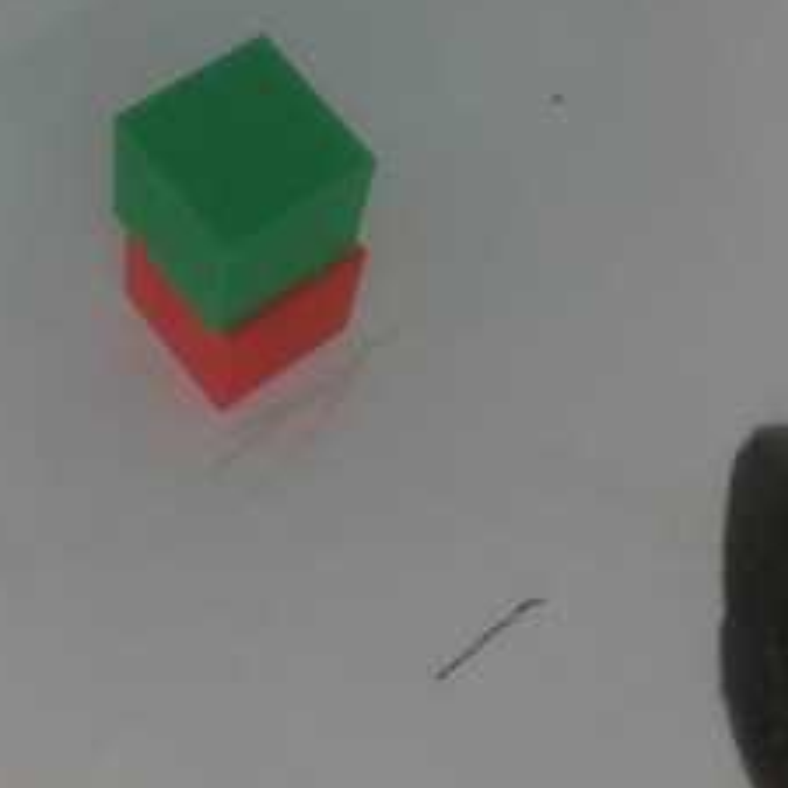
Question: Would the stacked green cube make it through a 2 inches-wide passage?
Answer: no

